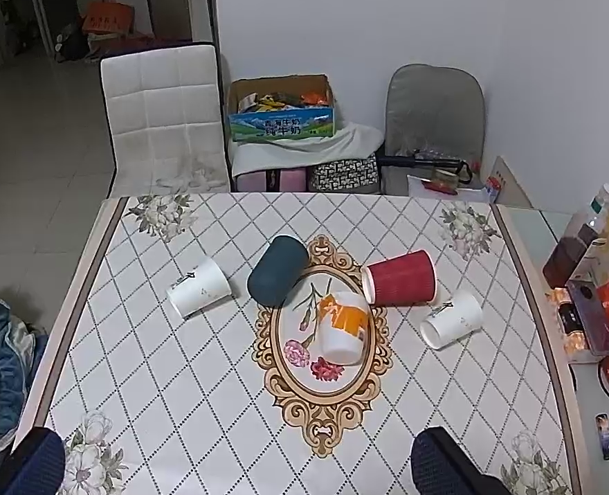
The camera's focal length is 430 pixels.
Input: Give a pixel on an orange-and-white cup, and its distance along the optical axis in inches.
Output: x=341, y=325, 23.6 in
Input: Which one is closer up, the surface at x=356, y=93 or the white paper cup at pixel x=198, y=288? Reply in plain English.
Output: The white paper cup at pixel x=198, y=288 is closest.
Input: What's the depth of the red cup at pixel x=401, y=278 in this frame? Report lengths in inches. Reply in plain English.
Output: Close to 26.4 in.
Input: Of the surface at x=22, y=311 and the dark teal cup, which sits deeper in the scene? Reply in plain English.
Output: The surface at x=22, y=311 is more distant.
